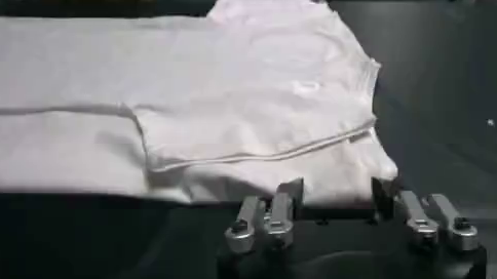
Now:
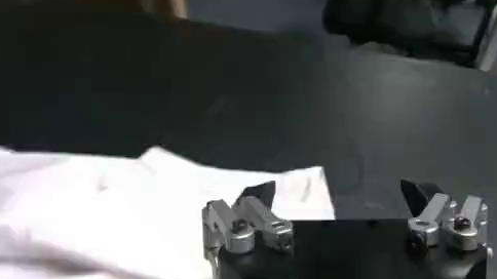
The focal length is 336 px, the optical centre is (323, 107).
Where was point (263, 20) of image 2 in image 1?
hidden
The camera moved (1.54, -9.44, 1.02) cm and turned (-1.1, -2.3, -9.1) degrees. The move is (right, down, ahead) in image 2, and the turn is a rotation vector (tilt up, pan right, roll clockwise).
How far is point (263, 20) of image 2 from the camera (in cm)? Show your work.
In image 1: hidden, so can't triangulate
Depth by eye ~ 272.1 cm
